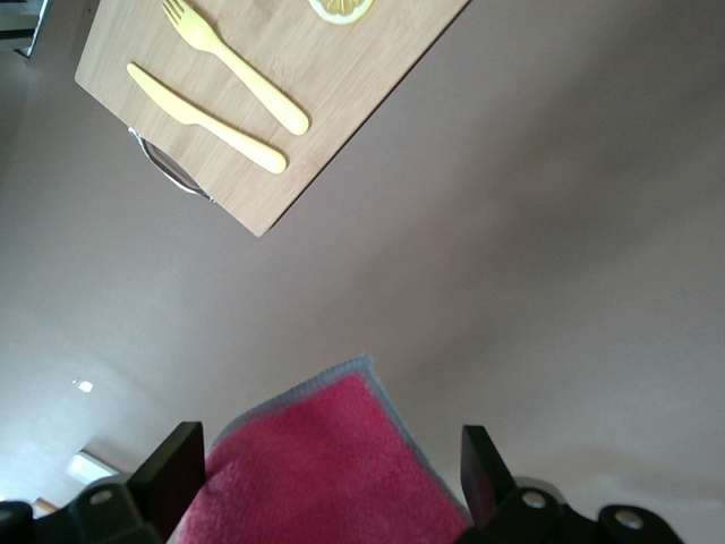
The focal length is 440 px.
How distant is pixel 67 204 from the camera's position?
54.0cm

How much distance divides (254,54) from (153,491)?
37.0 cm

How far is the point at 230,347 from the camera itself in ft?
1.997

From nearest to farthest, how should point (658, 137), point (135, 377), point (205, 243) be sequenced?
point (658, 137)
point (205, 243)
point (135, 377)

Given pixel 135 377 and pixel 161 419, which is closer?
pixel 135 377

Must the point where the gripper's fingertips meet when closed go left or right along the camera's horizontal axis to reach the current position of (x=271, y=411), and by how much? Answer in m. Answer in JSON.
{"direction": "left", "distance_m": 0.024}

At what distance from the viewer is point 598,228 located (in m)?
0.406

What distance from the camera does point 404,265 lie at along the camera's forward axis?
18.69 inches

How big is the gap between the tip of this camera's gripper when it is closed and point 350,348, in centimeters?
39.4

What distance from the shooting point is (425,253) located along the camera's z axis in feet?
1.514

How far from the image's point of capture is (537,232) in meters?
0.421

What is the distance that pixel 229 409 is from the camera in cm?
68.5

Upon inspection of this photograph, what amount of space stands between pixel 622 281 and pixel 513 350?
137 mm

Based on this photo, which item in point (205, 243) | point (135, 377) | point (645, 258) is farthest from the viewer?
point (135, 377)

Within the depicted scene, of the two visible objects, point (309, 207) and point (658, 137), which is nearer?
point (658, 137)

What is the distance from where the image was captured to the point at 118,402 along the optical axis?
2.460 ft

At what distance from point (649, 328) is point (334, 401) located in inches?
16.43

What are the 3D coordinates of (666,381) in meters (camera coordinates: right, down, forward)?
(0.330, 0.118, 0.475)

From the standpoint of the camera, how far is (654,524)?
93 mm

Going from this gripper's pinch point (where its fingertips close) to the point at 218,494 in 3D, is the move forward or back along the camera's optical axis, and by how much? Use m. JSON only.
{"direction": "back", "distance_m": 0.024}

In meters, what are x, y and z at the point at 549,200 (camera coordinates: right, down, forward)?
(0.170, -0.068, 0.403)

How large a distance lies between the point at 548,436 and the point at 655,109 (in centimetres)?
40.1

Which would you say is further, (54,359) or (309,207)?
(54,359)

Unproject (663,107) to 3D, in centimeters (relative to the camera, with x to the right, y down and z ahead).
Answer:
(23.6, -13.2, 34.4)

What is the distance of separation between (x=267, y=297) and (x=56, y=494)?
91.7cm

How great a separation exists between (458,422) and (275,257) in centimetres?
32.2

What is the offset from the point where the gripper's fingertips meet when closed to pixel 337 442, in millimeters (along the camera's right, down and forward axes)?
(1, -2, -14)
